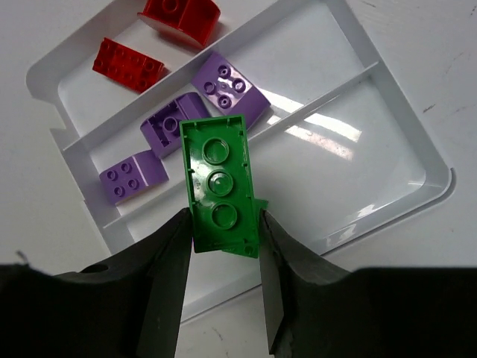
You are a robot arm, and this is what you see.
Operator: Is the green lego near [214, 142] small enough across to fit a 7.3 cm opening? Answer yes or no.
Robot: Yes.
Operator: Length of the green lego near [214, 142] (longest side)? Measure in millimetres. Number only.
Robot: 63
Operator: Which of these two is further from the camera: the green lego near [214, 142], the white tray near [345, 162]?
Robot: white tray
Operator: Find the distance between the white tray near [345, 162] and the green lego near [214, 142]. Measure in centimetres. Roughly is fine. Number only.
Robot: 14
